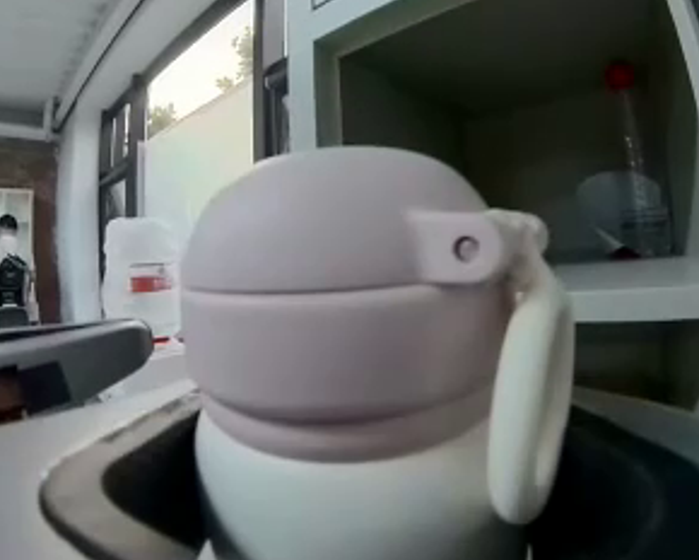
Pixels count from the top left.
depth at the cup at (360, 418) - 5 cm
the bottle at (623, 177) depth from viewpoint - 36 cm
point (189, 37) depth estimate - 187 cm
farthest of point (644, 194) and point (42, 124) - point (42, 124)
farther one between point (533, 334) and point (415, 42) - point (415, 42)
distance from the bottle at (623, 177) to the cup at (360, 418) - 48 cm
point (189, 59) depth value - 193 cm
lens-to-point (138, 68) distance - 229 cm
